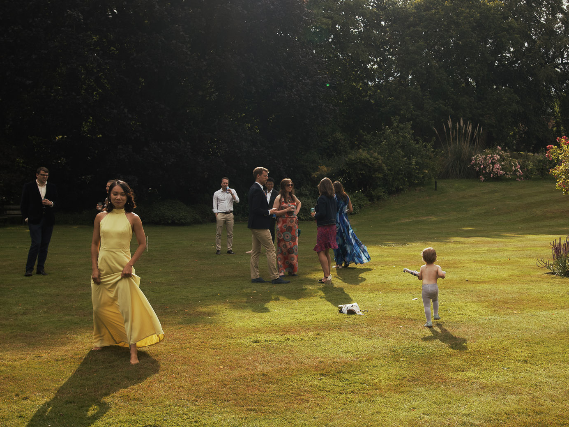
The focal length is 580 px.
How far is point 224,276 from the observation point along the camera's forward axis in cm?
1266

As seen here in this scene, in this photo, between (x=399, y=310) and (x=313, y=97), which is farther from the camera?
(x=313, y=97)

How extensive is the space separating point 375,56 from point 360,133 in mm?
5523

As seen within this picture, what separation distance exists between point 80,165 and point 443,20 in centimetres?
2607

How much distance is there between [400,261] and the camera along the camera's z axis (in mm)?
14335

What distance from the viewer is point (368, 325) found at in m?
7.97

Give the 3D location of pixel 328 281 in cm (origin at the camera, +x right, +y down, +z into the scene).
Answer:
(91, 135, 1157)

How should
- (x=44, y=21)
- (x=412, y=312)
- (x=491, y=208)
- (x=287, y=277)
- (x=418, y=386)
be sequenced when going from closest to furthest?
(x=418, y=386) → (x=412, y=312) → (x=287, y=277) → (x=44, y=21) → (x=491, y=208)

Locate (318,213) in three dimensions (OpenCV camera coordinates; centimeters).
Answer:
(74, -1, 1238)

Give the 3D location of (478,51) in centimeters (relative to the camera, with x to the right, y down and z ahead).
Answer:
(1412, -1180, 4035)

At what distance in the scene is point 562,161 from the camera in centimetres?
1217

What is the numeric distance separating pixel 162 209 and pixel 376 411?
22044 millimetres

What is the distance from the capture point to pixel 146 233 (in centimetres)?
2330

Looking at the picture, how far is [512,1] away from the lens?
41.9 meters

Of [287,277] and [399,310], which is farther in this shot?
[287,277]

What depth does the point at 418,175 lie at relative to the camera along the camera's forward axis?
110 ft

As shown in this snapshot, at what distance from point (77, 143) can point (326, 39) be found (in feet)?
59.7

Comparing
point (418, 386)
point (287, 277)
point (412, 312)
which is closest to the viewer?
point (418, 386)

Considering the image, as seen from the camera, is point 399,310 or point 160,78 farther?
point 160,78

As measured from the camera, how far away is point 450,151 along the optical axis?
120 ft

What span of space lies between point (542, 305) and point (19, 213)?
22.5 m

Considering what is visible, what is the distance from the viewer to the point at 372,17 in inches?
1550

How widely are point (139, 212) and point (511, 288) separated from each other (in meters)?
19.2
